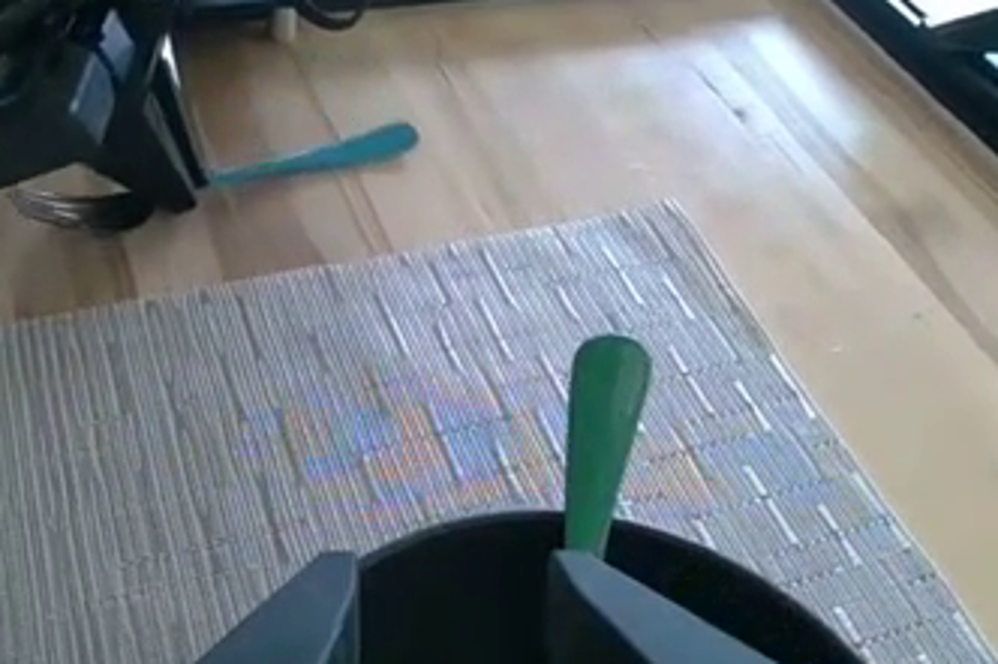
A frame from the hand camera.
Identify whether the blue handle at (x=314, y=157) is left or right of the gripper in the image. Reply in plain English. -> With respect to the fingers, the blue handle at (x=314, y=157) is located on the left.
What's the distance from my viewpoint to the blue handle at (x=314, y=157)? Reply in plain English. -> From where the picture was taken, the blue handle at (x=314, y=157) is about 0.413 metres away.
